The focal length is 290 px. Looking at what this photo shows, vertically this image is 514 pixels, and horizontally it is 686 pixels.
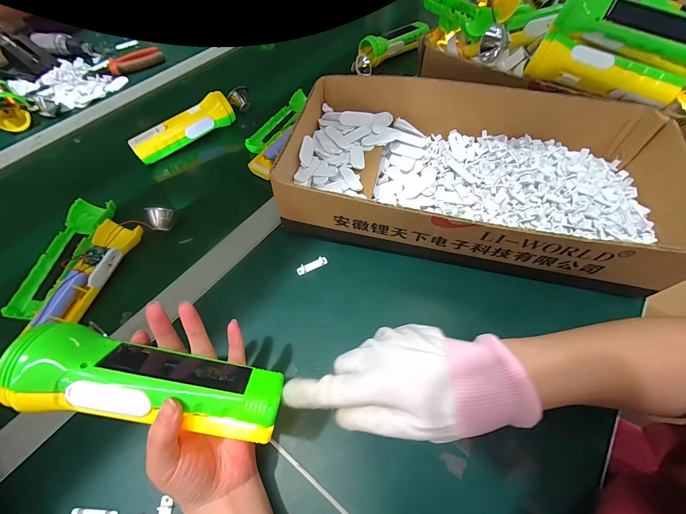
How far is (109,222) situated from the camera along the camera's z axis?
0.375 metres

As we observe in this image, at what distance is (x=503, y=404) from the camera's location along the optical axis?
0.169 m

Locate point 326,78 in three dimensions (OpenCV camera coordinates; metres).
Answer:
(-0.023, -0.246, 0.404)

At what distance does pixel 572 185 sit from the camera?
339 millimetres

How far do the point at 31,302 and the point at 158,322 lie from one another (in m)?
0.263

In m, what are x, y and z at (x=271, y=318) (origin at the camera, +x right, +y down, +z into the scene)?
(-0.076, 0.066, 0.315)

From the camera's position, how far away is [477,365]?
182 mm

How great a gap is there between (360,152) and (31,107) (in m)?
0.628

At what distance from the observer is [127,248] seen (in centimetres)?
36.0

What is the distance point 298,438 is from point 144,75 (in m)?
0.769

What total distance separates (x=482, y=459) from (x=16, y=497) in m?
0.384

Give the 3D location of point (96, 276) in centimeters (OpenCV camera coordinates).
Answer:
(-27.8, 2.2, 33.1)

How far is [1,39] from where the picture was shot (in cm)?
58.9

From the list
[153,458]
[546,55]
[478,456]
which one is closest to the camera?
[153,458]

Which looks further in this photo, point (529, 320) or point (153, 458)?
point (529, 320)

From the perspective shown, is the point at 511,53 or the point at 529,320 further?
the point at 511,53

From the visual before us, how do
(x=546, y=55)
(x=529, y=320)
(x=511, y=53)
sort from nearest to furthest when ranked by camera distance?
1. (x=529, y=320)
2. (x=546, y=55)
3. (x=511, y=53)

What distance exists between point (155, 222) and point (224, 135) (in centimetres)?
24.3

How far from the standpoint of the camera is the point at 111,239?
36.2 cm

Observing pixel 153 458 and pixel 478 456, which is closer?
pixel 153 458

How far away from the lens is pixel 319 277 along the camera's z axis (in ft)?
1.112

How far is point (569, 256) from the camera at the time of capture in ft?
0.916

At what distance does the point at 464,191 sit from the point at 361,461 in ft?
1.053
